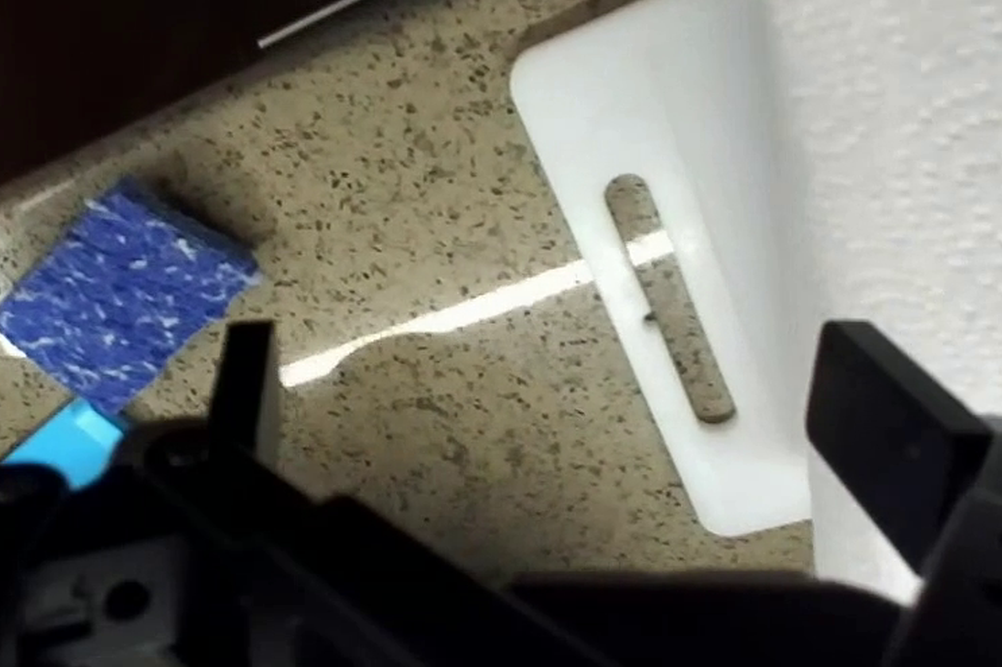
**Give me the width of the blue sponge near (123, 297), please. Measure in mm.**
The true width of the blue sponge near (123, 297) is 68 mm.

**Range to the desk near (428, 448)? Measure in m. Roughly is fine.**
The depth of the desk near (428, 448) is 0.45 m.

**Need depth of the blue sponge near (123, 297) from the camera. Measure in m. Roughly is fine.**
The distance from the camera to the blue sponge near (123, 297) is 0.40 m.

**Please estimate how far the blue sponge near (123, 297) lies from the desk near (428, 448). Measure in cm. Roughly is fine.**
The actual distance between the blue sponge near (123, 297) and the desk near (428, 448) is close to 15 cm.

